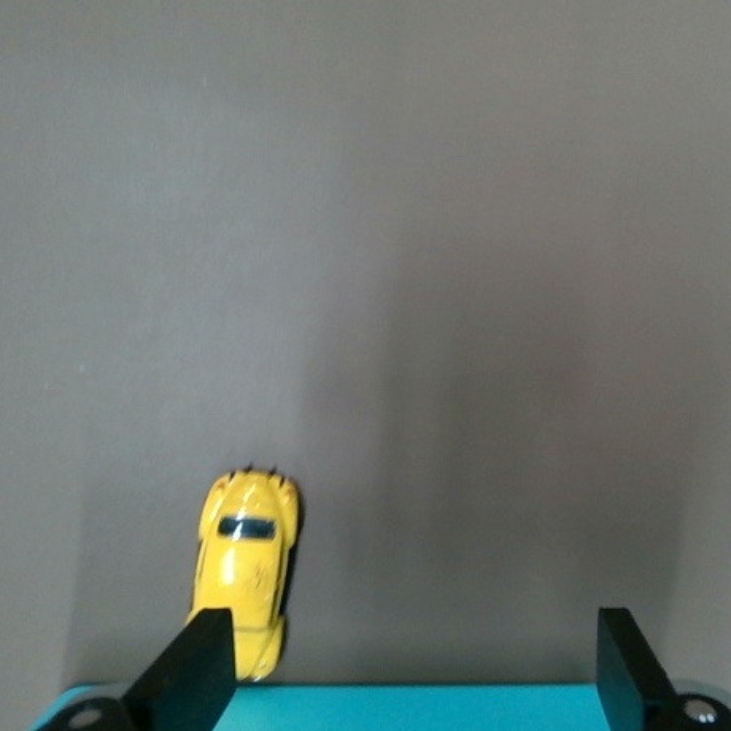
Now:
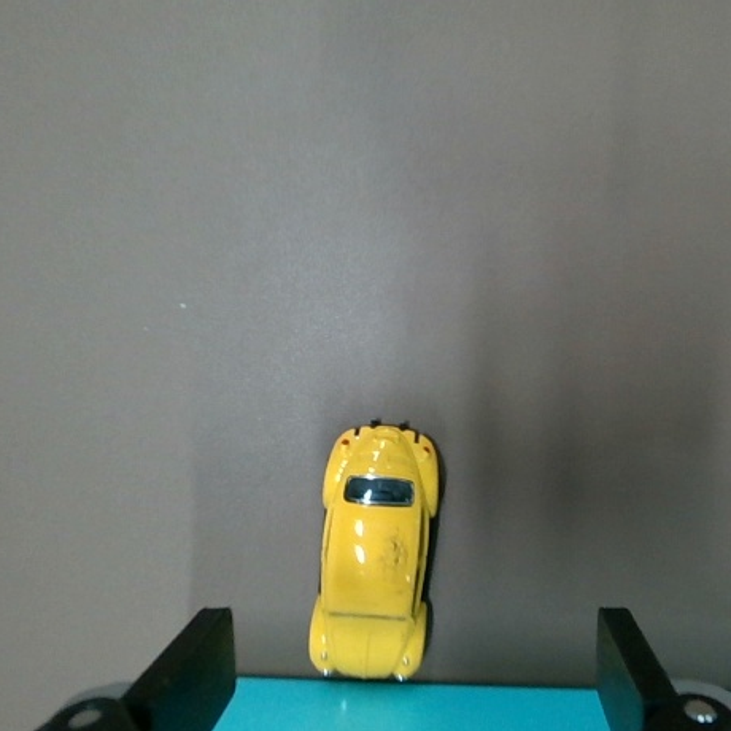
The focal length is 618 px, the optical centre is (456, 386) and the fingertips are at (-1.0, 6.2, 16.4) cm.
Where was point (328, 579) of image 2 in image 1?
[200, 599]
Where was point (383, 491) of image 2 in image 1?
[250, 528]
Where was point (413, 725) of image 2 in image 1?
[269, 722]
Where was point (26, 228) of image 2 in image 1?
out of view
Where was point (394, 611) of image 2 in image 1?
[255, 624]
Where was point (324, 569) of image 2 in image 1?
[197, 591]
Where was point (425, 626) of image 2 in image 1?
[281, 636]
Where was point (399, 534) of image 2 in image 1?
[261, 562]
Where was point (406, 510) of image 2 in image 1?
[268, 544]
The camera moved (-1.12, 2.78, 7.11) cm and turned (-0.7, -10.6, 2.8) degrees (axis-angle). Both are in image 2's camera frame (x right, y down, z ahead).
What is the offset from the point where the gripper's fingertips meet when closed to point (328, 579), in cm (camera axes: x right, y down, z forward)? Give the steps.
Match in image 1: (200, 599)
Lens distortion: small
With the camera's turn undone = (200, 599) rotated by (0.7, 10.6, -2.8) degrees = (336, 588)
Disparity in y = 588 - 579 = 9 px, too small to triangulate
Estimated depth ≈ 23.8 cm
Right of the camera = (x - centre x) × depth / focal length = (328 - 456) × 23.8 / 618 = -4.9 cm
Down from the camera = (y - centre y) × depth / focal length = (579 - 386) × 23.8 / 618 = 7.4 cm
From the fingertips = (right, down, depth) - fingertips = (-4.9, 7.4, 23.8) - (-1.0, 6.2, 16.4) = (-3.9, 1.2, 7.4) cm
Between the fingers? no
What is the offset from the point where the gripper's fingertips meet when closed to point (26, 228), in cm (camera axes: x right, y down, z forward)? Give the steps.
Match in image 1: out of view, so can't triangulate
Estimated depth ≈ 24.7 cm
Right of the camera ≈ -17.4 cm
Down from the camera ≈ -6.4 cm
From the fingertips = (right, down, depth) - fingertips = (-17.4, -6.4, 24.7) - (-1.0, 6.2, 16.4) = (-16.4, -12.6, 8.3) cm
Between the fingers? no
